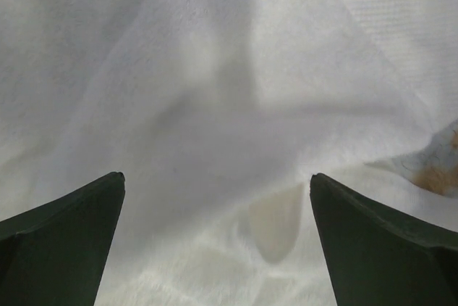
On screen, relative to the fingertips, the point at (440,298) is lower.
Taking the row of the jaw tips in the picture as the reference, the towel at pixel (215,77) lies above it.
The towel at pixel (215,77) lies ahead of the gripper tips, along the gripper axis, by 8.9 cm.
